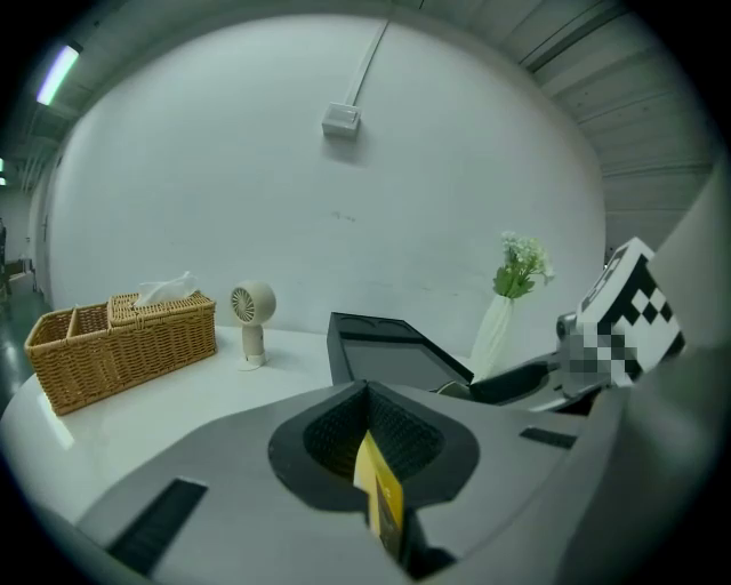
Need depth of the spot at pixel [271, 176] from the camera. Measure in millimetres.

Estimated at 378 mm.

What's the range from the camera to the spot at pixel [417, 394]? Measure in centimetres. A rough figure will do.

9 cm.

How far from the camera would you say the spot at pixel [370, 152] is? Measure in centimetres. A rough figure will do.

Roughly 40 cm.

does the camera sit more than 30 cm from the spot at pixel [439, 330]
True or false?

True.

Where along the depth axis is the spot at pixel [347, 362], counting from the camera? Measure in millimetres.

The camera is 213 mm from the spot at pixel [347, 362].

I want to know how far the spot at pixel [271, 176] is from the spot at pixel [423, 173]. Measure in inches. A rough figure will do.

About 17 in apart.

